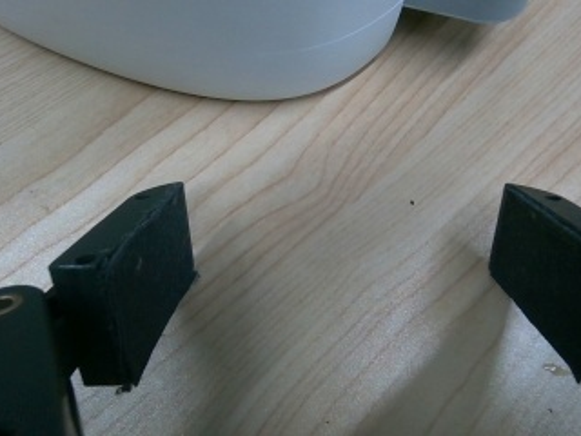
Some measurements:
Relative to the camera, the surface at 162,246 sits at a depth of 80 millimeters.
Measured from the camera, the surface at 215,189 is 113 millimeters away.
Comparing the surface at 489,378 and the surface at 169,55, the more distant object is the surface at 169,55.
